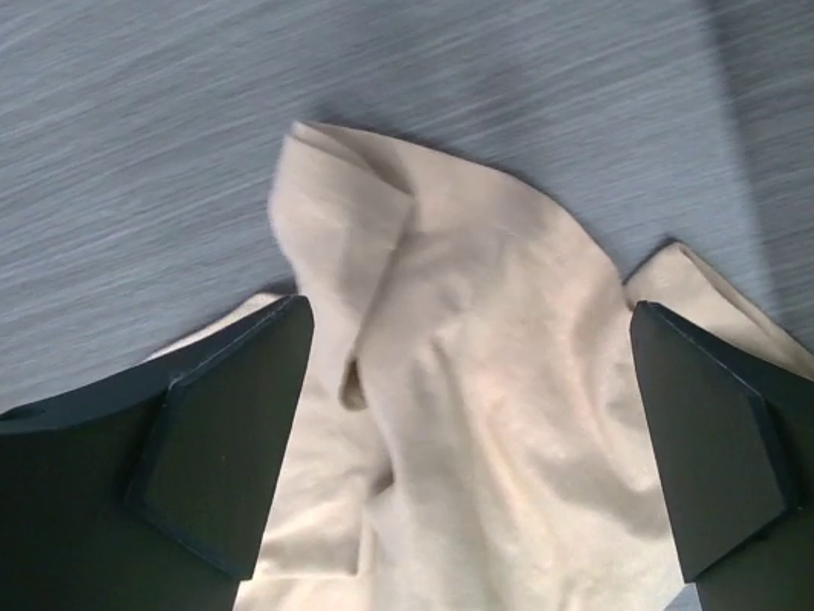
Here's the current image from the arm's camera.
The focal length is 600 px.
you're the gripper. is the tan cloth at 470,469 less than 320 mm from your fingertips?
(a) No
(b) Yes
(b)
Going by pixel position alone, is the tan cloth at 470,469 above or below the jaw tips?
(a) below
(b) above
(a)
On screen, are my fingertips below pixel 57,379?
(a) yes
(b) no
(b)
